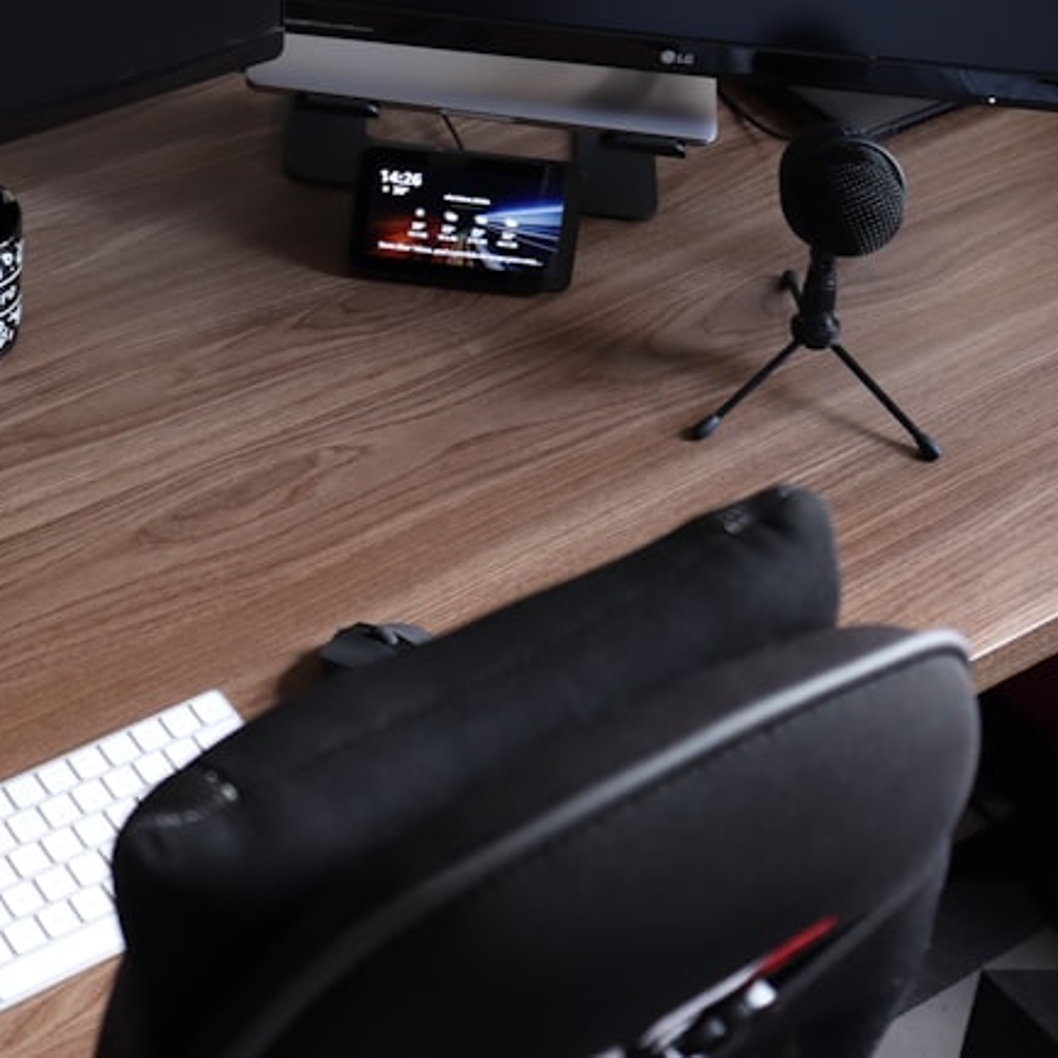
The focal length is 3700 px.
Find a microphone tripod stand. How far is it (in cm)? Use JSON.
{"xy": [817, 337], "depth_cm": 193.4}
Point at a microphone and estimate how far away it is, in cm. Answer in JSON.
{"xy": [832, 230], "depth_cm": 191.3}
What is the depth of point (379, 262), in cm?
200.1
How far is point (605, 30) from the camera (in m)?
2.005
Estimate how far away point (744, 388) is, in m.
1.933
